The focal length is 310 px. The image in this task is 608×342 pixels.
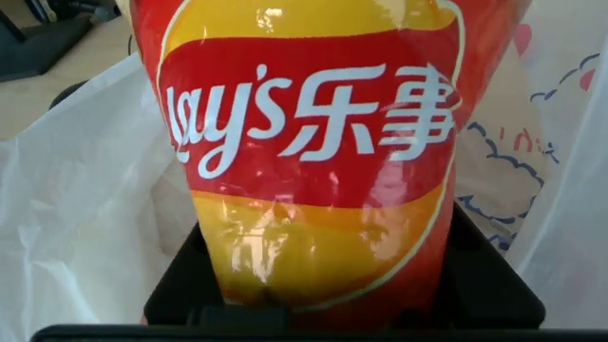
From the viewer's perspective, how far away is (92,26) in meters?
0.540

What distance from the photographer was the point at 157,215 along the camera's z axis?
0.669 feet

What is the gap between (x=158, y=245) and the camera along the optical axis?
0.186 m

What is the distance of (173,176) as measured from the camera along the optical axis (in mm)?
224

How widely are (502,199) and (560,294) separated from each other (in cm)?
5.4

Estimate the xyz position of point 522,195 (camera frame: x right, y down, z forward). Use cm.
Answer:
(12.7, 1.2, 18.0)

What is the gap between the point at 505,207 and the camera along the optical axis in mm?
177

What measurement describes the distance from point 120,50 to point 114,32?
86mm

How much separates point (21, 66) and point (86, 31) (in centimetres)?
11.9

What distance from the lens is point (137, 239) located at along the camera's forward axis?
0.612 feet

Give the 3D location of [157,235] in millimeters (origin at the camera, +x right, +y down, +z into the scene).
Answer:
(-90, 38, 192)

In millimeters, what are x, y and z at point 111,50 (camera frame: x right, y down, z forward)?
(-282, -181, 457)

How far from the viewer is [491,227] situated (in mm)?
173

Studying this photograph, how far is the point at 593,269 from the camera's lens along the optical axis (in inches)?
5.82

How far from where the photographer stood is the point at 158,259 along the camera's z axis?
0.178 meters
